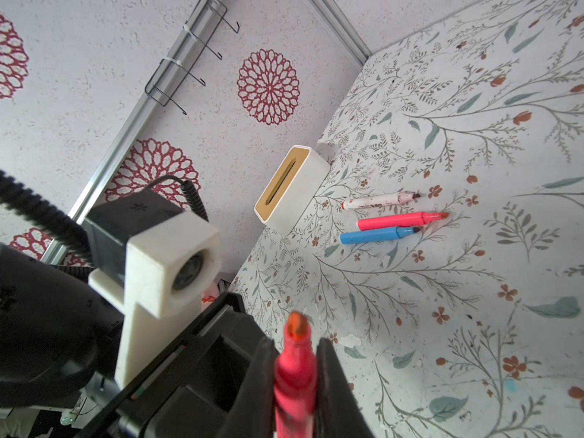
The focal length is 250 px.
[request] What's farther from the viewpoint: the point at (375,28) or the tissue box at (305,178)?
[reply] The point at (375,28)
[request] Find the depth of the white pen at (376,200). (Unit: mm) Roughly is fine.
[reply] 341 mm
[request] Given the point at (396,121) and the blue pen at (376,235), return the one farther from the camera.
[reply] The point at (396,121)
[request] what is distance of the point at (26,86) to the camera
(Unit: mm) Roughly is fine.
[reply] 478 mm
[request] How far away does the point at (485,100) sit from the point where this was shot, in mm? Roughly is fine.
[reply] 293 mm
